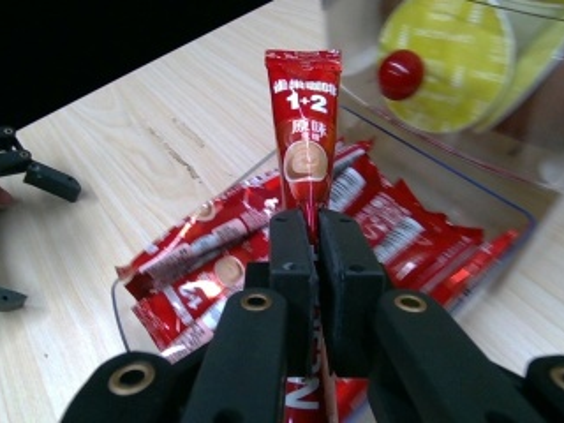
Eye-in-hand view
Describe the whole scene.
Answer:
A black gripper holds a red instant coffee stick upright over a clear container filled with similar red sticks. The container sits on a light wood-grain surface, with another clear container holding yellow-green round items at the top right. Parts of another black device are visible at the left edge.
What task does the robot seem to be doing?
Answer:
Picking up or placing a coffee sachet
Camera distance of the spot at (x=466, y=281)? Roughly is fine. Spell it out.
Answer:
Fifteen centimetres
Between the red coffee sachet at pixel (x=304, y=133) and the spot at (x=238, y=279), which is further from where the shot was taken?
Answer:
The spot at (x=238, y=279)
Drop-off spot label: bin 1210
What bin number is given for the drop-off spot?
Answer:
The drop-off spot is bin 1210.
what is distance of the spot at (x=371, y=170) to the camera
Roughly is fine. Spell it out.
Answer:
Twenty-one centimetres
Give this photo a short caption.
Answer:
Gripper holding a red coffee sachet
